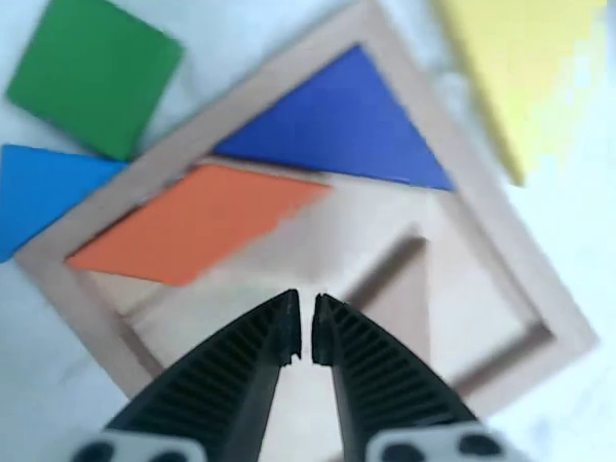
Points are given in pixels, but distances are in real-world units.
distance from point (185, 430) to point (323, 50)?

0.095 meters

What's the distance to the orange parallelogram at (193, 221) from the camera position? If it isn't there, say None.

0.128 meters

point (467, 61) further than 0.26 meters from cam

no

